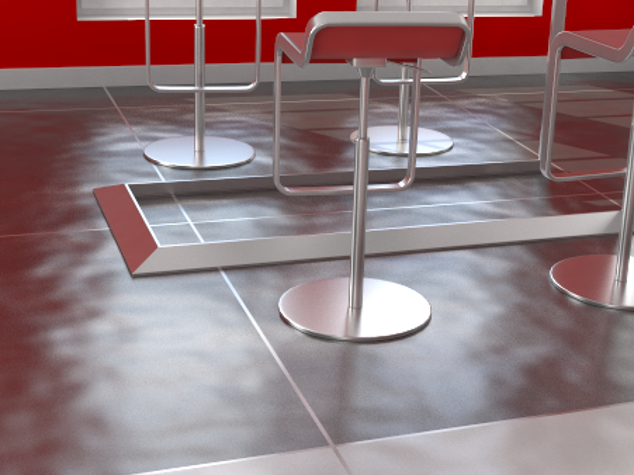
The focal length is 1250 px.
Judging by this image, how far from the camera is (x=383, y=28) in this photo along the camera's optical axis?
2.95 metres

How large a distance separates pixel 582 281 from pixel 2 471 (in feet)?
5.83

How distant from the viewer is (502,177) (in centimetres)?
462

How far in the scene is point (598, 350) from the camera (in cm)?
320

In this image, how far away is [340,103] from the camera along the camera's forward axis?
561 centimetres

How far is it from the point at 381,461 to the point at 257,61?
219cm

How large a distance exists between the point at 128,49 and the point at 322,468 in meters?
3.48

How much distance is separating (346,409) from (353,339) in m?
0.37

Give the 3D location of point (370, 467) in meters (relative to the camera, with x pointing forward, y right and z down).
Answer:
(2.64, 0.11, 0.48)

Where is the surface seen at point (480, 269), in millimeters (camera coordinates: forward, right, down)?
(3731, 491, 96)

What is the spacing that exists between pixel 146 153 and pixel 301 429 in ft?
7.07

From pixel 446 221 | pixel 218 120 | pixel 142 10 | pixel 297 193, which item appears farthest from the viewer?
pixel 142 10

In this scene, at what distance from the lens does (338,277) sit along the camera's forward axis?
361 centimetres

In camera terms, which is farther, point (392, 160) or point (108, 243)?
point (392, 160)

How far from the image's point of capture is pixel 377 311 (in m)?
3.38

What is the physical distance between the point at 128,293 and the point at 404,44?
1.07m

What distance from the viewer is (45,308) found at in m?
3.38

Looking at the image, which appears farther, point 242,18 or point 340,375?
point 242,18

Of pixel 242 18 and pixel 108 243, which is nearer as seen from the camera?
pixel 108 243

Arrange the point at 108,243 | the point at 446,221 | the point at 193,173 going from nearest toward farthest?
the point at 108,243 → the point at 446,221 → the point at 193,173

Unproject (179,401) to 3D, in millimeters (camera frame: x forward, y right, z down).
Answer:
(2902, -312, 374)

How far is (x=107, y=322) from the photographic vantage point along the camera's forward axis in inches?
130

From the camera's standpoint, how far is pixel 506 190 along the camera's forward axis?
4.48m
